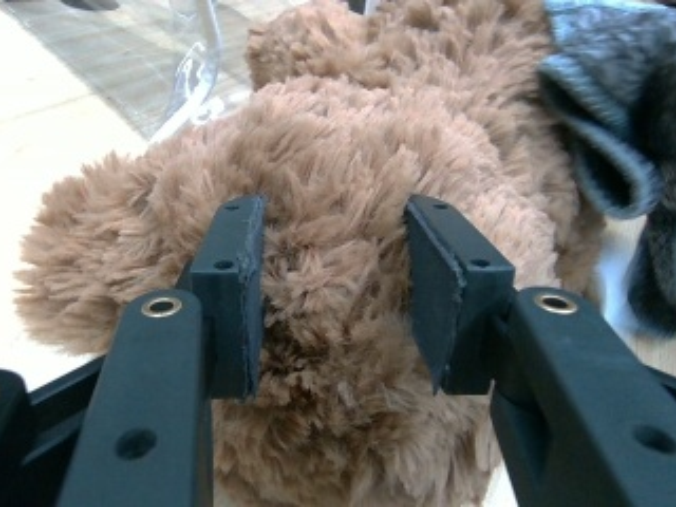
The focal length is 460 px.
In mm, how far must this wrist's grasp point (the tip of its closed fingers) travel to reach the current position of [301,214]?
9

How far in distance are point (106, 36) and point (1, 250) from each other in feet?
0.778

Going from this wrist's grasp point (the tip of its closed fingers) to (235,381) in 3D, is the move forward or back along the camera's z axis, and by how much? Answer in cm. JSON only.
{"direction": "back", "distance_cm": 2.4}

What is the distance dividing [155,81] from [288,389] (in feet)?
0.949

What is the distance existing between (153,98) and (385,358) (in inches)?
10.66

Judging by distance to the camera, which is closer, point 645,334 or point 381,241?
point 381,241

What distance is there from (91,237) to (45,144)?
0.171m

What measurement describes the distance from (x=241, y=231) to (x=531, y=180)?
0.113m

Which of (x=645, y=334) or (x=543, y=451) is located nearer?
(x=543, y=451)

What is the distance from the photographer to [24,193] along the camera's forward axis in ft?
0.707

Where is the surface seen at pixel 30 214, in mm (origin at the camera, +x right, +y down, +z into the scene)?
(-146, -19, 207)

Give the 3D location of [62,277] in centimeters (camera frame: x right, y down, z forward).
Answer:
(-7.1, 0.6, 11.2)

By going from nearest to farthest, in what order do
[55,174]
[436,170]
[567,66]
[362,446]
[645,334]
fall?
[362,446], [436,170], [567,66], [55,174], [645,334]

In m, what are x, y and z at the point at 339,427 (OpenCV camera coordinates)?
(0.000, 0.039, 0.103)

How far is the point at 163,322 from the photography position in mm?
70

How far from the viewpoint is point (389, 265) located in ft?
0.369

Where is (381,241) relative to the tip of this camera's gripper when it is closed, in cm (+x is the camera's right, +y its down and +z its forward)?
(1.4, 0.2, 0.6)

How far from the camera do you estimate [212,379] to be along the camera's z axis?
81mm

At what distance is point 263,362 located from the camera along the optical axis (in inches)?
4.09

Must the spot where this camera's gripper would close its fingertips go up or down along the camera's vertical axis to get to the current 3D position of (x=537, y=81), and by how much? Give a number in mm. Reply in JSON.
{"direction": "up", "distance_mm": 58}

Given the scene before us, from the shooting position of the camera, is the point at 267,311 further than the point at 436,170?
No

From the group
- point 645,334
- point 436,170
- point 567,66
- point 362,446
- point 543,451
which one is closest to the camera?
point 543,451

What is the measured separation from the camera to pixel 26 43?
315 millimetres

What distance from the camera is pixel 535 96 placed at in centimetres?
17.4

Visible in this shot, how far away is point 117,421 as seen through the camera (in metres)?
0.052

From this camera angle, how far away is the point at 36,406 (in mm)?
61

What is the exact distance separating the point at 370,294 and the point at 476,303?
1.20 inches
